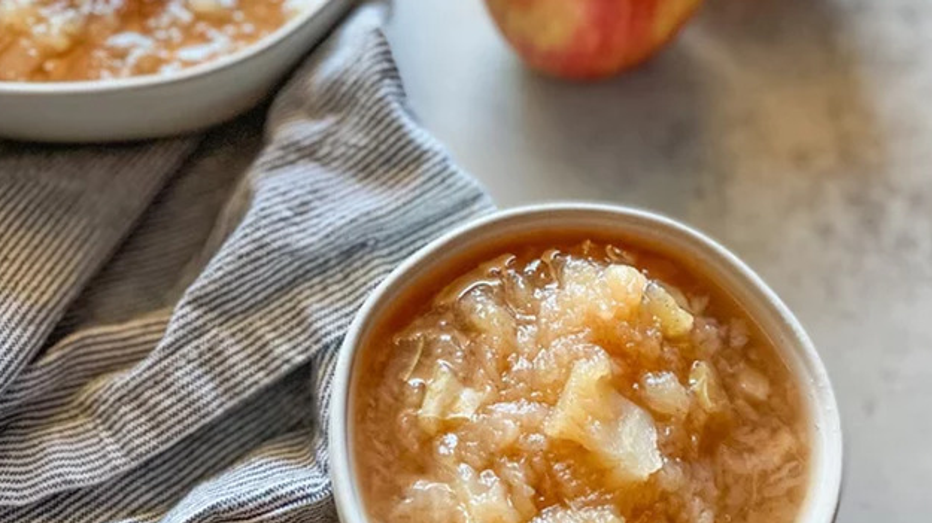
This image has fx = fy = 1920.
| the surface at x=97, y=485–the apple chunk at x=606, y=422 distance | 132 mm |
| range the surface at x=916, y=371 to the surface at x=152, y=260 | 205 mm |
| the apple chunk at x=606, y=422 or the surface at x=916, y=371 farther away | the surface at x=916, y=371 |
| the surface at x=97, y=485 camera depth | 466 mm |
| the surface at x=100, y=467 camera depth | 465 mm |
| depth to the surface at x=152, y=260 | 512 mm |
